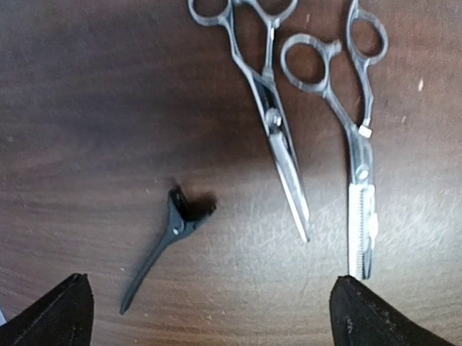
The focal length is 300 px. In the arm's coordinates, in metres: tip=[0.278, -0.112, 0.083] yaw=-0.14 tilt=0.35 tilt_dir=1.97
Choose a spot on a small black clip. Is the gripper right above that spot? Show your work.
Small black clip: at (184, 221)
Where the gripper would land: (235, 219)
Offset right in the picture ≈ -0.026 m
Offset up in the picture ≈ 0.000 m
Picture right, in the arm's axes = (cos(yaw), sin(yaw)) = (cos(-0.14), sin(-0.14)) = (0.990, -0.140)
Picture up, in the arm's axes = (-sin(yaw), cos(yaw)) = (0.140, 0.990)
Move = offset right * picture right + offset up * picture up = -0.026 * (0.990, -0.140) + 0.000 * (0.140, 0.990) = (-0.026, 0.004) m
New position = tip + move = (0.278, -0.112) + (-0.026, 0.004) = (0.252, -0.108) m
Length of the move = sqrt((-0.026)^2 + 0.004^2) = 0.026 m
Lined up (within 0.02 m)? 0.026 >= 0.02, so no
